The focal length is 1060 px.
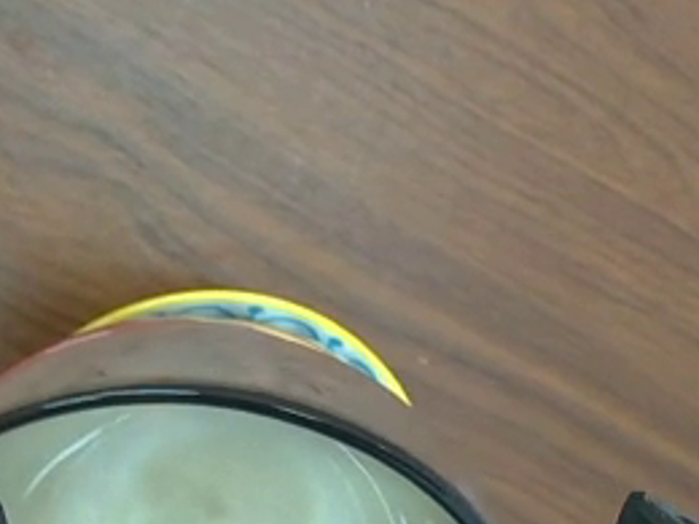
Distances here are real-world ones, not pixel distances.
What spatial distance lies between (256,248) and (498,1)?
10.2 centimetres

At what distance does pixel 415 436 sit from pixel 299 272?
0.14 m

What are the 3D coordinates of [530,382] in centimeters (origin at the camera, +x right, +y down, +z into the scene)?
(5.8, 3.9, 34.2)

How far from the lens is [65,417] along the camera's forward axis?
167mm

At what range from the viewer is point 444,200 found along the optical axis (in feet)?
1.07

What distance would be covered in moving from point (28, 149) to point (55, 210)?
0.02 metres

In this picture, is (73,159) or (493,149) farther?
(493,149)

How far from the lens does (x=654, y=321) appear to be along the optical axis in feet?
1.15

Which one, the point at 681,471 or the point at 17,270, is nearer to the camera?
the point at 17,270

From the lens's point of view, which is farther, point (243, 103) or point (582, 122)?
point (582, 122)

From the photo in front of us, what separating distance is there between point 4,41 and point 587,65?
0.560 ft

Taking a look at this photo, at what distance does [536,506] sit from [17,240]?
0.611 feet

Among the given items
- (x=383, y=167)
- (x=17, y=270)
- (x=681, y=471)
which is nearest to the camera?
(x=17, y=270)

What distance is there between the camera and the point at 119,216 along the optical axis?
0.982ft

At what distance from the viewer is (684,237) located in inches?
13.81

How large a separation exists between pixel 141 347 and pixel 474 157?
0.17 m

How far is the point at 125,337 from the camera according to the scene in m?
0.19

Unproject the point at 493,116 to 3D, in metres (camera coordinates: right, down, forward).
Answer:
(0.043, -0.043, 0.327)

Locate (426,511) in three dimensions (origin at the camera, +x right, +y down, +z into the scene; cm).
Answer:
(1.3, 4.3, 18.1)

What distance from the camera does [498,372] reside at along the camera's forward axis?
0.34 m

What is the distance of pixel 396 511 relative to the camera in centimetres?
21.1

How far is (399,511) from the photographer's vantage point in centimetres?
21.0

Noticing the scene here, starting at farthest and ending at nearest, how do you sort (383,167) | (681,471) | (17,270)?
(681,471) > (383,167) > (17,270)
